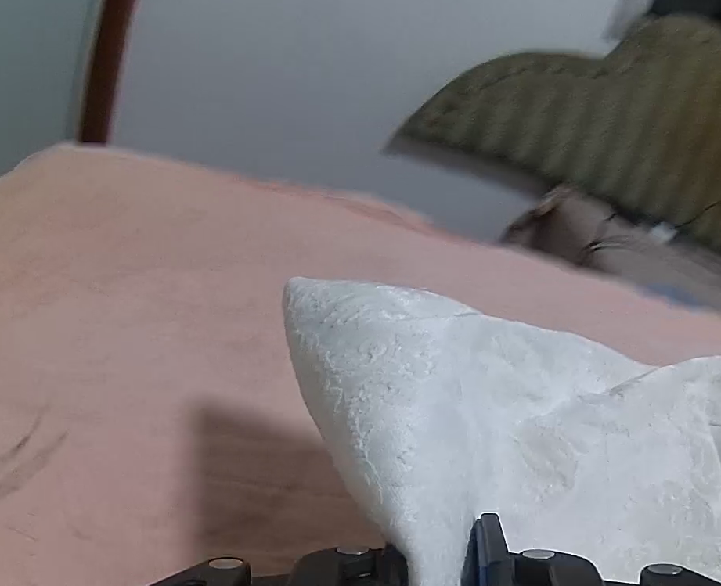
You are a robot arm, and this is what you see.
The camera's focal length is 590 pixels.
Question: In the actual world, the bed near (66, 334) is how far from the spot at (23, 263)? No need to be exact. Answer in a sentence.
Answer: Going straight from the bed near (66, 334) to the spot at (23, 263) covers 8 cm.

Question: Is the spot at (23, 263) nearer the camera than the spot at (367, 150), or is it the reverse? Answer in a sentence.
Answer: Comparing the spot at (23, 263) with the spot at (367, 150), the nearer to the camera is the spot at (23, 263).

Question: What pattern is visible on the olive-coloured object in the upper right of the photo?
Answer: It has a pattern of lighter and darker stripes.

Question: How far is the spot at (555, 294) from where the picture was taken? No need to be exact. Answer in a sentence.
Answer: The camera's distance to the spot at (555, 294) comes out to 52 cm.

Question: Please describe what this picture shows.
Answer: The picture shows a dark gripper holding a white, textured cloth above a pink-covered surface, with a pale wall and a curved olive-coloured object in the background.

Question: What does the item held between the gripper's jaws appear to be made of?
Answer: It appears to be made of a soft, thin fabric.

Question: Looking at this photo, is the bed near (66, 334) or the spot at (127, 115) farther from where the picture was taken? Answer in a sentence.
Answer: Between the bed near (66, 334) and the spot at (127, 115), the object deeper in the scene is the spot at (127, 115).

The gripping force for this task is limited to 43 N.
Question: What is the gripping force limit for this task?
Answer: The gripping force limit is 43 N.

